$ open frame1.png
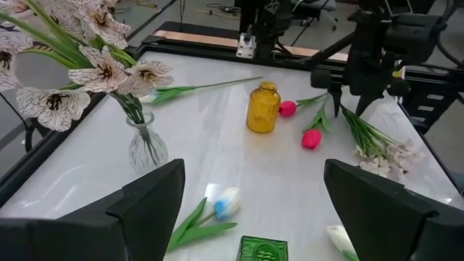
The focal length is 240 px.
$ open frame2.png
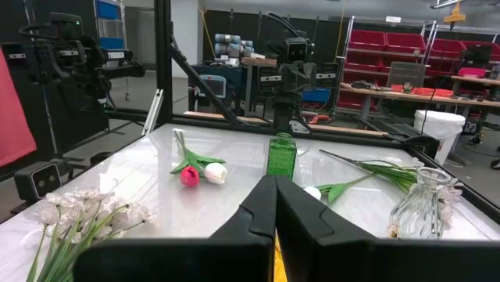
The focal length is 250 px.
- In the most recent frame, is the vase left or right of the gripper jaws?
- right
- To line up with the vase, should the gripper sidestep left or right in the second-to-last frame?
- left
